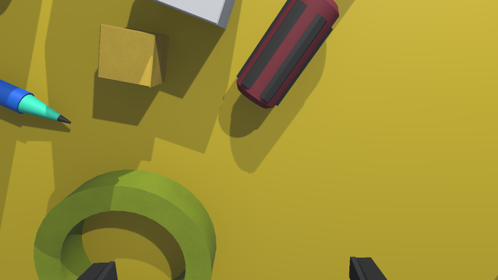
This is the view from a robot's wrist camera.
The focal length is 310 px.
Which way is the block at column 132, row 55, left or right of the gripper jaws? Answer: left
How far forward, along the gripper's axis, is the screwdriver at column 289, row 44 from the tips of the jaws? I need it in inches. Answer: 3.1
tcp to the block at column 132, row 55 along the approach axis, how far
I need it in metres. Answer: 0.077
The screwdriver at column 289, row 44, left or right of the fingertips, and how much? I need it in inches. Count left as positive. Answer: -0.9
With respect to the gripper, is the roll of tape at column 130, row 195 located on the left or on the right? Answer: left
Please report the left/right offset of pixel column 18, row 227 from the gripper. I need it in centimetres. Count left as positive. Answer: 15.5
